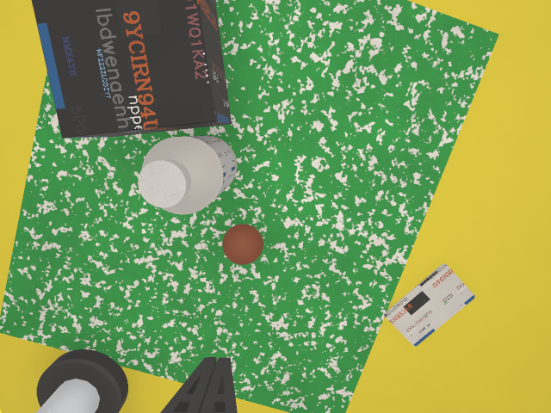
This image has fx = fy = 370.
closest to fingertips between the ball at (243, 244) and the card at (430, 305):
the ball
tip-to-bottle at (187, 173) offset:
38 millimeters to the left, then 59 millimeters up, then 117 millimeters forward
forward distance from fingertips along the gripper's axis to the box at (133, 65):
162 millimeters
the spot at pixel (71, 243) from gripper fingertips:
317 millimeters
jaw tips to the spot at pixel (97, 175) forward along the gripper's pointing direction:
248 millimeters
lateral and vertical TCP move to the box at (133, 65):
84 millimeters to the left, then 133 millimeters up
